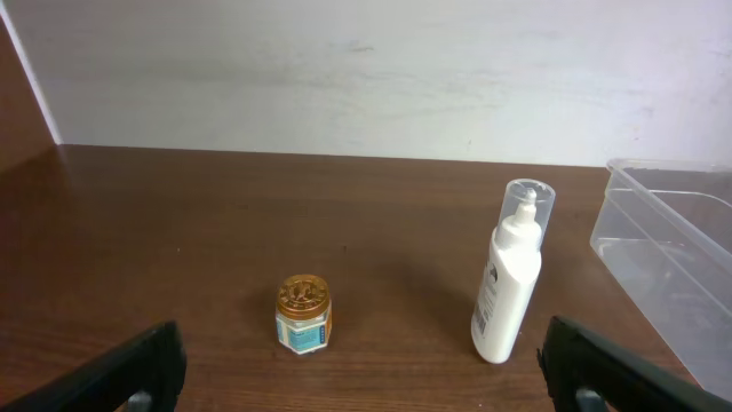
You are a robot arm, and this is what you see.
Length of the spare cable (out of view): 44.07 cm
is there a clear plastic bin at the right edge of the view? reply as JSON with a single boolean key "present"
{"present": true}
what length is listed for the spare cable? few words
44.07 cm
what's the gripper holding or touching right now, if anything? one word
Nothing
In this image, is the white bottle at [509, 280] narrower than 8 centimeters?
yes
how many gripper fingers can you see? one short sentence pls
Two gripper fingers are visible.
